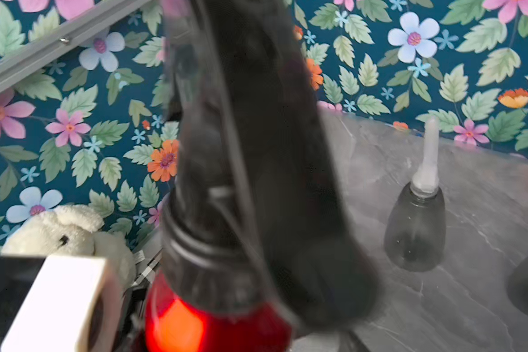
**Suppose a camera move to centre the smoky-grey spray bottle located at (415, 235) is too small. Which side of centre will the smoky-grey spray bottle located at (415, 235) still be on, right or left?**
right

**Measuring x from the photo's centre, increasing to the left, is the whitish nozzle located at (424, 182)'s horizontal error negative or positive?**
negative

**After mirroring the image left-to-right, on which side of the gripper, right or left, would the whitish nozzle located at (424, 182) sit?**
left

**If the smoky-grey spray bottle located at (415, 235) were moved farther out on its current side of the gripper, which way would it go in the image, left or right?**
right

